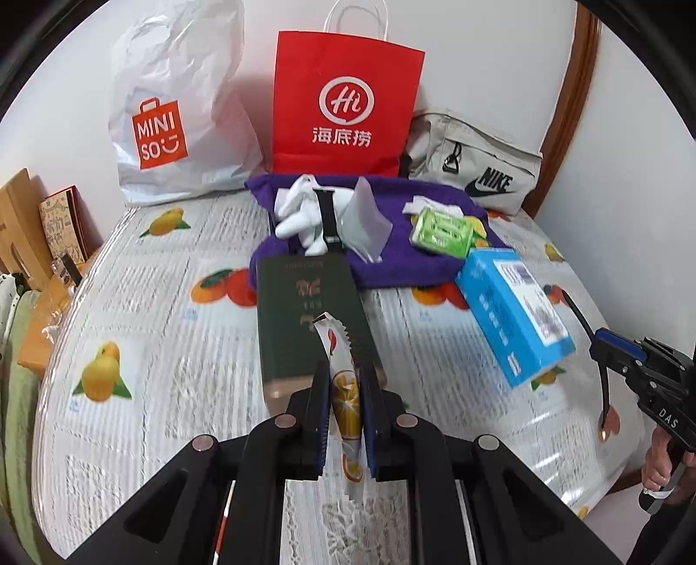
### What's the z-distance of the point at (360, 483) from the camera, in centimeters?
~9.5 centimeters

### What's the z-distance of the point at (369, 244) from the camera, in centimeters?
~32.4 centimeters

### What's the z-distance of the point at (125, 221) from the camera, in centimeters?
~31.5 centimeters

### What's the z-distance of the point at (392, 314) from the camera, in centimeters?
~27.9 centimeters

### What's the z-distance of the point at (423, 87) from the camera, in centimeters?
~41.1 centimeters

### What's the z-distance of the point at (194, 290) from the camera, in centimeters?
~25.7 centimeters

